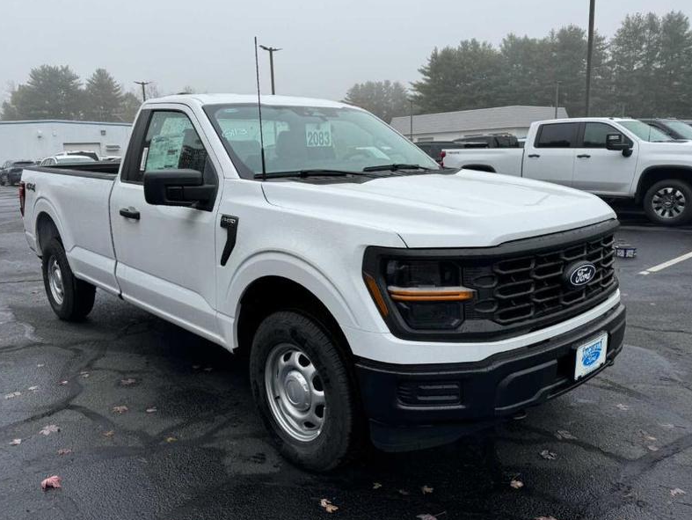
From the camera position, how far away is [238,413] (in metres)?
4.00

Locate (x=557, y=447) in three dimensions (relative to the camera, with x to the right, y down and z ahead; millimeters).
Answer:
(1174, 1043, 3515)

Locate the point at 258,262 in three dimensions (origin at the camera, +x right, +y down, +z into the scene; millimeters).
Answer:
(-448, 13, 3205)

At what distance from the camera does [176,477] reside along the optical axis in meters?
3.22

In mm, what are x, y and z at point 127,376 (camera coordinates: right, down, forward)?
(-1638, 871, 4660)

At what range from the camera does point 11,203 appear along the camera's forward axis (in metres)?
22.9

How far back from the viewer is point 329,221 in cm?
288

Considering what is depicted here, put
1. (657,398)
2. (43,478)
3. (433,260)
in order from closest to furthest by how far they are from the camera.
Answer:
(433,260) < (43,478) < (657,398)

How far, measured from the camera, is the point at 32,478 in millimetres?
3214

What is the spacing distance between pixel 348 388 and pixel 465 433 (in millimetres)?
557

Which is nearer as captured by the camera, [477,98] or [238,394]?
[238,394]

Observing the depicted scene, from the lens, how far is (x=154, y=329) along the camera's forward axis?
5867mm

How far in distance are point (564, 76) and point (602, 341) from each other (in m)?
81.7

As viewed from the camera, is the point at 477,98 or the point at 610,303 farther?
the point at 477,98

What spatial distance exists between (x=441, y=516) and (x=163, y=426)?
182 centimetres

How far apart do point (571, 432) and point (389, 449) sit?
1.42 meters

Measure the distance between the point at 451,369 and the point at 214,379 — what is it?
2.44 m

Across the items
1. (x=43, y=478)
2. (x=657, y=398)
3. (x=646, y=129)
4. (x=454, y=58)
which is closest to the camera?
(x=43, y=478)

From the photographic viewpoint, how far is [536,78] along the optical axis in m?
79.1

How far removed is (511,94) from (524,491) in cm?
7953

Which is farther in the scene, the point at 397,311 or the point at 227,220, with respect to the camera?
the point at 227,220

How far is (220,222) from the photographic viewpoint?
3.51 meters

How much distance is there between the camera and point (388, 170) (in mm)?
4025
